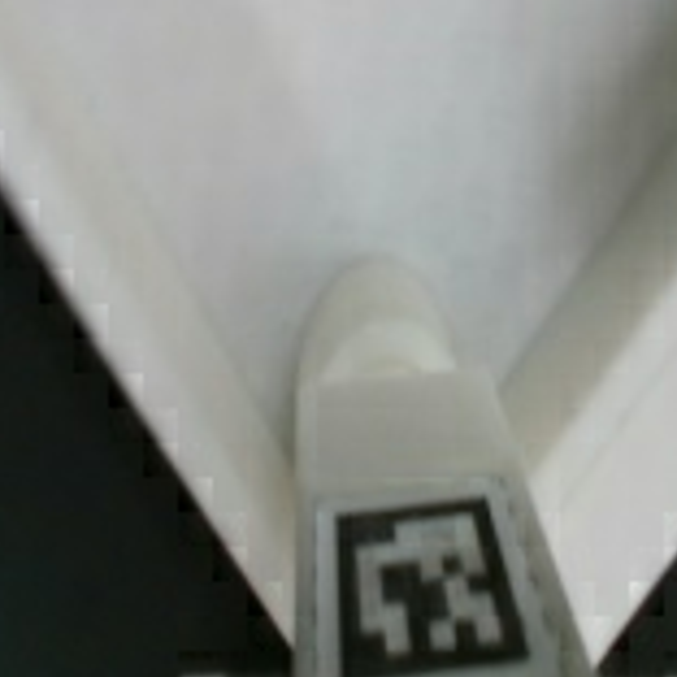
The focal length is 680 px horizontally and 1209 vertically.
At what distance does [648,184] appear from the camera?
142 mm

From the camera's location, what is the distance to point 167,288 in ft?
0.431

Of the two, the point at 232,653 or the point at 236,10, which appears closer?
the point at 236,10

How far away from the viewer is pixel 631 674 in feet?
0.538

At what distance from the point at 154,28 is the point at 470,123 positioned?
0.062 m

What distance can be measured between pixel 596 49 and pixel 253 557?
89 mm

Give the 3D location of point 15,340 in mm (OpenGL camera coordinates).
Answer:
(-64, 0, -142)

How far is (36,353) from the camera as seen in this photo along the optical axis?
142mm

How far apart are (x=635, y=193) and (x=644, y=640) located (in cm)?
6.3

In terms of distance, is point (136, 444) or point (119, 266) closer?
point (119, 266)

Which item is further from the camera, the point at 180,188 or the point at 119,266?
the point at 180,188

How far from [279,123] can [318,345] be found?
2.6 cm

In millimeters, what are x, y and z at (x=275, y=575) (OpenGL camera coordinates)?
(-11, -24, -125)

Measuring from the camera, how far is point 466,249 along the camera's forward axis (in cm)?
14.4

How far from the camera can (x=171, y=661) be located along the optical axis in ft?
0.509

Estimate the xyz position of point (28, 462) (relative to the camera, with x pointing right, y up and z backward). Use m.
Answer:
(-0.063, -0.014, -0.146)

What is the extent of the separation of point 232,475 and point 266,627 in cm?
4.1

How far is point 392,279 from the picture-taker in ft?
0.447

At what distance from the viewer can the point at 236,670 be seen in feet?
0.513

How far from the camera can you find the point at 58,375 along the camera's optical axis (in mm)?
143

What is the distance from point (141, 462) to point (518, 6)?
0.094 meters
